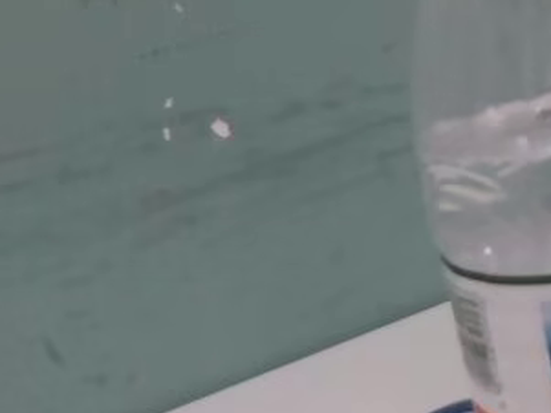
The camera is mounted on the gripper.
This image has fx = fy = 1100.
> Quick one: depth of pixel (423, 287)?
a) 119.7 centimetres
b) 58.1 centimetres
b) 58.1 centimetres
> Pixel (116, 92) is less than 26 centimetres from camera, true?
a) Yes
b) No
b) No
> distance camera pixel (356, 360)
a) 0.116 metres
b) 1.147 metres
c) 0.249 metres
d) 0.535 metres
d) 0.535 metres
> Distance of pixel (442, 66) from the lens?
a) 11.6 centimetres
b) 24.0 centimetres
b) 24.0 centimetres
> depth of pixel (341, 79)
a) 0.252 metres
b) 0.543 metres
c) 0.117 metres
b) 0.543 metres
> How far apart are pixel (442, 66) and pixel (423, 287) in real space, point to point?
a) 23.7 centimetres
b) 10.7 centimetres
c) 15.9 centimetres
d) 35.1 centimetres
d) 35.1 centimetres
